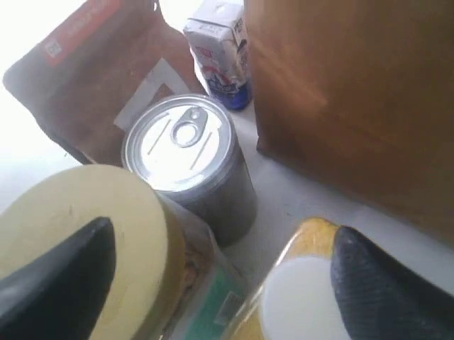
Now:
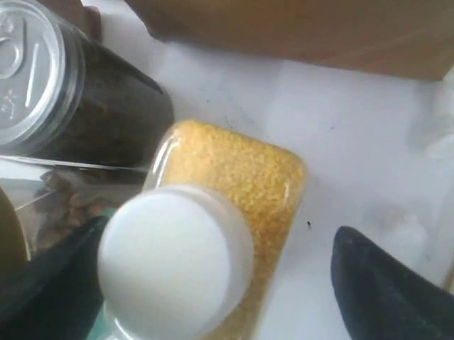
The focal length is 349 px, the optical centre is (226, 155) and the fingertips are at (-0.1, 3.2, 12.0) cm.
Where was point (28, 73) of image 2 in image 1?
[198, 148]
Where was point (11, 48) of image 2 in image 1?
[193, 128]
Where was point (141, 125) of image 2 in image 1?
[239, 214]
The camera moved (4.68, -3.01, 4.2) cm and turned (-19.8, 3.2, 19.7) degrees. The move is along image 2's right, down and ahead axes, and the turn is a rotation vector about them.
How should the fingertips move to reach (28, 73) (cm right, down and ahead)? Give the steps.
Match in image 1: (198, 148)
Lens distortion: small
With the camera's turn undone = (198, 148) rotated by (19.8, -3.2, -19.7) degrees = (154, 38)
Parallax in x = 154 - 28 = 126 px
Pixels from centre = 154 - 226 = -72 px
Depth = (focal length * move right - pixels from centre * move ahead) / parallax = (349 * 4.68 - (-72) * 4.2) / 126 = (1633.32 - (-302.4)) / 126 = 1935.72 / 126 = 15.4 cm
Right of the camera = (x - centre x) * depth / focal length = (28 - 226) * 15.4 / 349 = -8.7 cm
Down from the camera = (y - centre y) * depth / focal length = (73 - 155) * 15.4 / 349 = -3.6 cm
From the fingertips = (right, down, depth) - fingertips = (-8.7, -3.6, 15.4) - (-0.1, 3.2, 12.0) = (-8.6, -6.8, 3.4) cm
Between the fingers? no
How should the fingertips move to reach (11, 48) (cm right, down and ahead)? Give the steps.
Match in image 1: (193, 128)
Lens distortion: small
With the camera's turn undone = (193, 128) rotated by (19.8, -3.2, -19.7) degrees = (140, 18)
Parallax in x = 140 - 11 = 129 px
Pixels from centre = 140 - 226 = -86 px
Depth = (focal length * move right - pixels from centre * move ahead) / parallax = (349 * 4.68 - (-86) * 4.2) / 129 = (1633.32 - (-361.2)) / 129 = 1994.52 / 129 = 15.5 cm
Right of the camera = (x - centre x) * depth / focal length = (11 - 226) * 15.5 / 349 = -9.5 cm
Down from the camera = (y - centre y) * depth / focal length = (48 - 155) * 15.5 / 349 = -4.8 cm
From the fingertips = (right, down, depth) - fingertips = (-9.5, -4.8, 15.5) - (-0.1, 3.2, 12.0) = (-9.4, -8.0, 3.5) cm
Between the fingers? no
